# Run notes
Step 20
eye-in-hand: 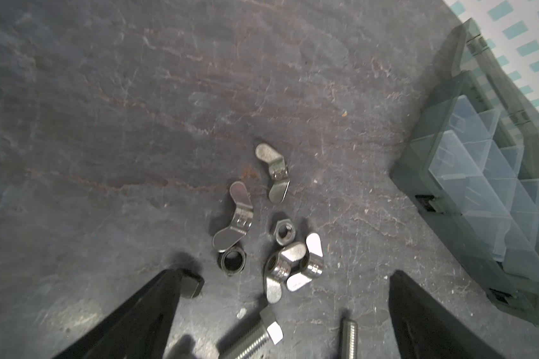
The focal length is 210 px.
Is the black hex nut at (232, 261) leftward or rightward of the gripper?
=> left
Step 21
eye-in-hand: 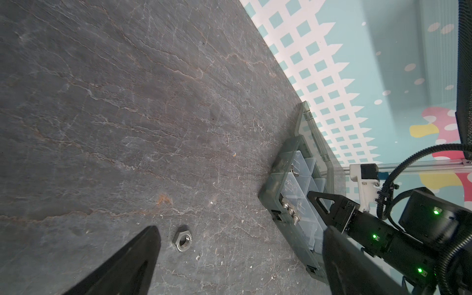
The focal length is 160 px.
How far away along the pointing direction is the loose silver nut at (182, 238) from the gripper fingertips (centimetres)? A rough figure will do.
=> about 8 cm
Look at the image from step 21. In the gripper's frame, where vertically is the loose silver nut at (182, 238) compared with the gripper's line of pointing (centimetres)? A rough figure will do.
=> 11 cm down
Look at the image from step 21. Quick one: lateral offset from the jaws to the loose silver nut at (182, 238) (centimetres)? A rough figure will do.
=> 7 cm left
